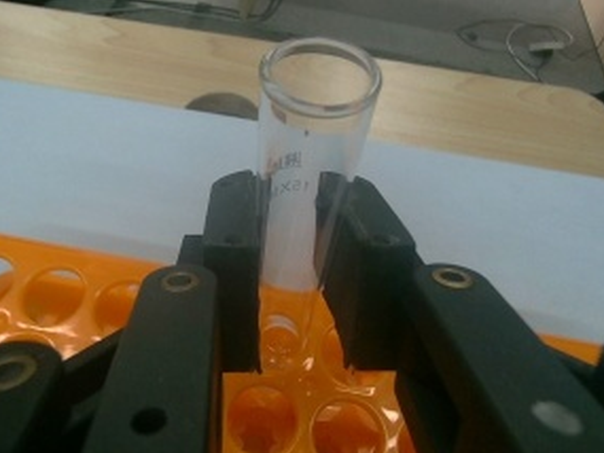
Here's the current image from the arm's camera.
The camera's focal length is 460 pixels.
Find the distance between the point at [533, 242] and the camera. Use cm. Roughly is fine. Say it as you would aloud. Twenty-three centimetres.
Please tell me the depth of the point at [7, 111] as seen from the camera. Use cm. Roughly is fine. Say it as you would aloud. Twenty-three centimetres.
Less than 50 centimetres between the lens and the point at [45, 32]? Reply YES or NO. YES.
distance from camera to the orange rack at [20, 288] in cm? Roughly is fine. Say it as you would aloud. Thirteen centimetres.
